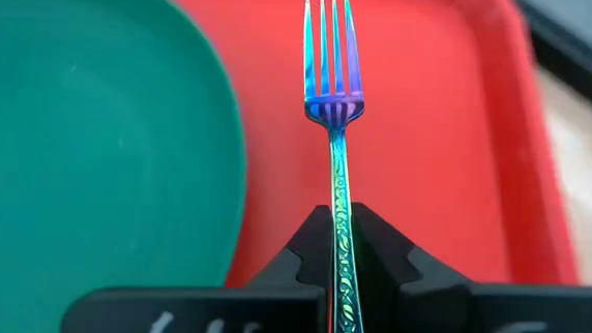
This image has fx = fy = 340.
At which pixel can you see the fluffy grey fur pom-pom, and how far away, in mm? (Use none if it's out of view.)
none
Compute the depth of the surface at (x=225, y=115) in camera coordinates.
149 mm
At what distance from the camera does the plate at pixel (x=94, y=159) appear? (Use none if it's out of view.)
170 mm
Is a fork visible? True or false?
True
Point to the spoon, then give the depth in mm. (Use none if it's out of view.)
none
